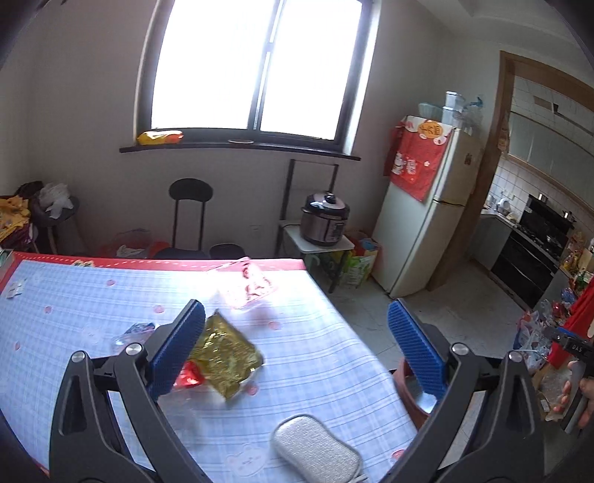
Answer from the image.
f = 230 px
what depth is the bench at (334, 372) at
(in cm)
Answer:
About 38.9 cm.
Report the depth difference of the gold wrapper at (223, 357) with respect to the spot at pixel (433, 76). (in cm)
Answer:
About -102.8 cm.
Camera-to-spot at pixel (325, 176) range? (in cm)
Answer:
About 157.9 cm.
